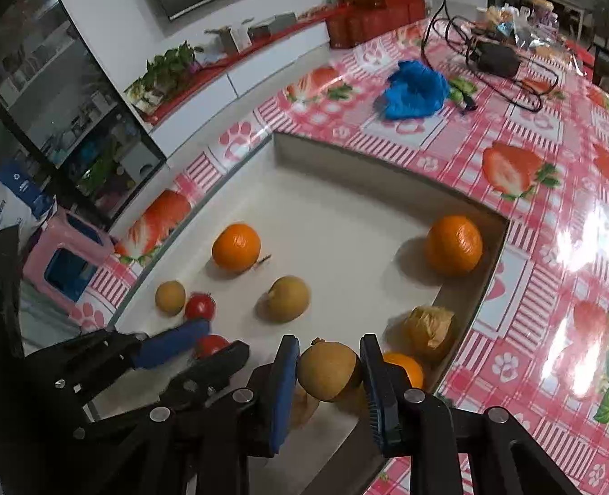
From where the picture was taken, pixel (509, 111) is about 0.231 m away.
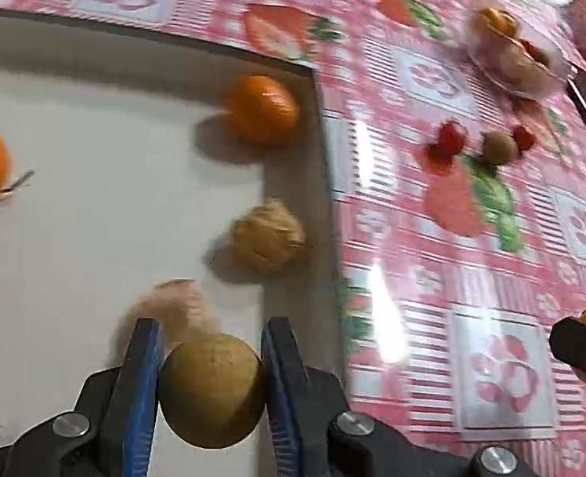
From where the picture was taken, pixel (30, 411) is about 0.142 m away.
